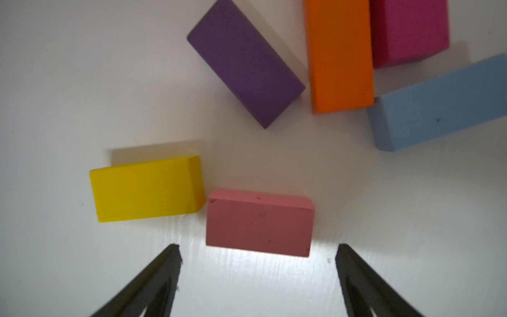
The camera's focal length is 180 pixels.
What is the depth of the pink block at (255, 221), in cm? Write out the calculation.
Real size ≈ 6.0 cm
Endpoints: (207, 216), (313, 228)
Apparent size = √((313 − 207)² + (228 − 216)²) = 107 px
Depth = focal length × real size ÷ apparent size = 180 × 6.0 ÷ 107 = 10.1 cm
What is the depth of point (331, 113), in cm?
10.7
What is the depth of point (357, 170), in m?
0.112
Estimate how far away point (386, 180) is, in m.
0.112
